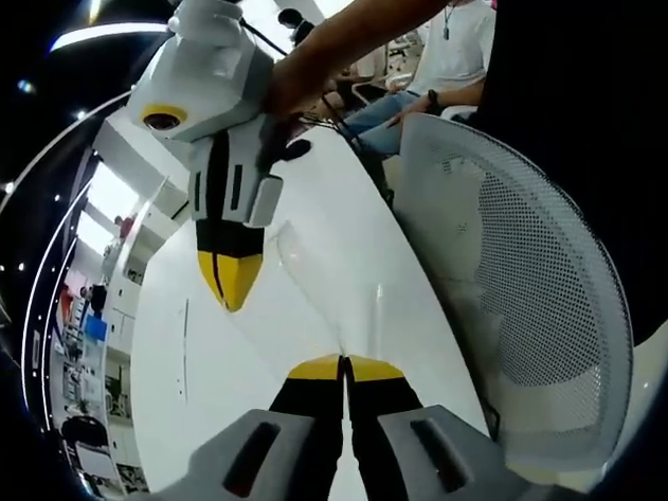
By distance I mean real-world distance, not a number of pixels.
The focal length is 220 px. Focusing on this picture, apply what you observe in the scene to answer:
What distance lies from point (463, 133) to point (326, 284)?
0.289 meters

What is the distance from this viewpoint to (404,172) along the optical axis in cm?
30.4

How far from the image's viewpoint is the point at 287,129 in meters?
0.132

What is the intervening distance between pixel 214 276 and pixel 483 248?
10.50 inches

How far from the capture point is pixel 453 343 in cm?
22.7

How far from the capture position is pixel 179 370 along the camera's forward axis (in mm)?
421

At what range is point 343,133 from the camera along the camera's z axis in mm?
591

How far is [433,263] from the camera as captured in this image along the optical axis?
308 mm

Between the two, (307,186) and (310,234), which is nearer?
(310,234)

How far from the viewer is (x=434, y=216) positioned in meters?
0.283

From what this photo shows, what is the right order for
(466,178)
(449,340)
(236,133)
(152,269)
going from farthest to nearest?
(152,269), (449,340), (466,178), (236,133)

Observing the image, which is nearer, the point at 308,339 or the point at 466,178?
the point at 466,178

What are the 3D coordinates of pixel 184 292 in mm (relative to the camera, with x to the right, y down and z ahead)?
(-461, 129, 571)

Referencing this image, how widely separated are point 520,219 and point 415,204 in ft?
0.560

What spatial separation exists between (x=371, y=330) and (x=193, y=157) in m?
0.282

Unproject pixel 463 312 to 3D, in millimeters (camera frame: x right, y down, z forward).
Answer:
(168, 82, 250)

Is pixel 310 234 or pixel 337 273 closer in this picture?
pixel 337 273

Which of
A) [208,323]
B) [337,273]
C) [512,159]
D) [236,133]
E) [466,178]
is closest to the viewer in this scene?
[236,133]

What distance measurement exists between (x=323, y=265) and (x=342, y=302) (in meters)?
0.079

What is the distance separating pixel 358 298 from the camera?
0.320m

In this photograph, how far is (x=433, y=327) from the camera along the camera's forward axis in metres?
0.249

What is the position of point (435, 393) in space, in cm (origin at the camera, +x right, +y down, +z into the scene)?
(11.9, 16.9, 20.6)

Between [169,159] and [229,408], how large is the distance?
14.968 feet
